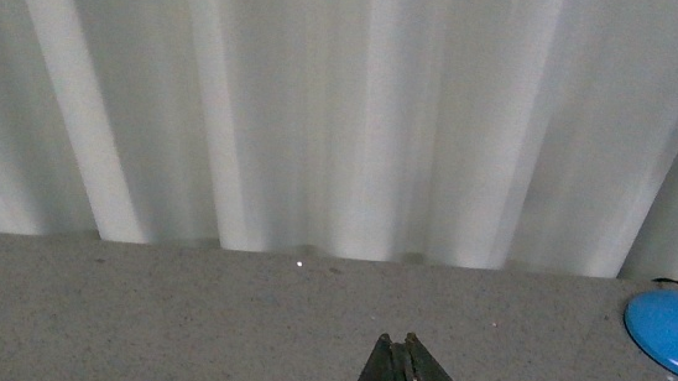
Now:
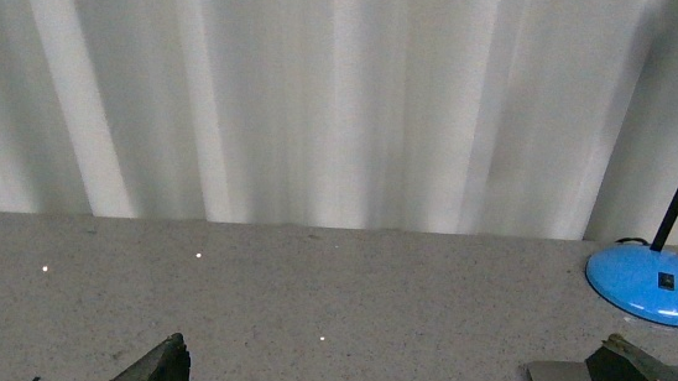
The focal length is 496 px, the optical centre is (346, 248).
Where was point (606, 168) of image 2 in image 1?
[651, 207]
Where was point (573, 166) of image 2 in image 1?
[616, 204]
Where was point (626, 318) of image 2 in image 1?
[670, 378]
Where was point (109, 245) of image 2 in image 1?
[118, 277]
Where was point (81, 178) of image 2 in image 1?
[87, 200]
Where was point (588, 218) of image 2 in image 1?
[626, 255]
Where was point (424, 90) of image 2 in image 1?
[461, 122]
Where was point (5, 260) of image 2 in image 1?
[8, 295]
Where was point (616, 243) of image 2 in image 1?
[654, 283]
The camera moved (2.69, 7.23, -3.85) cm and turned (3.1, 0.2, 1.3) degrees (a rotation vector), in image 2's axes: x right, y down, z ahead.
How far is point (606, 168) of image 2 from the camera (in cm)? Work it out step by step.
In image 1: (651, 207)
Lens distortion: small
Without the rotation = (651, 207) rotated by (-3.1, -0.2, -1.3) degrees = (647, 227)
Parallax in y = 227 - 168 = 59 px
Pixels from centre = 227 - 248 = -21 px
Depth = (focal length * move down - pixels from centre * move ahead) / parallax = (496 * 7.23 - (-21) * (-3.85)) / 59 = (3586.08 - 80.85) / 59 = 3505.23 / 59 = 59.4 cm
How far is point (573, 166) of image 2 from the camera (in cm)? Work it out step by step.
In image 1: (616, 204)
Lens distortion: small
Without the rotation = (616, 204) rotated by (-3.1, -0.2, -1.3) degrees = (612, 225)
Parallax in y = 225 - 166 = 59 px
Pixels from centre = 225 - 248 = -23 px
Depth = (focal length * move down - pixels from centre * move ahead) / parallax = (496 * 7.23 - (-23) * (-3.85)) / 59 = (3586.08 - 88.55) / 59 = 3497.53 / 59 = 59.3 cm
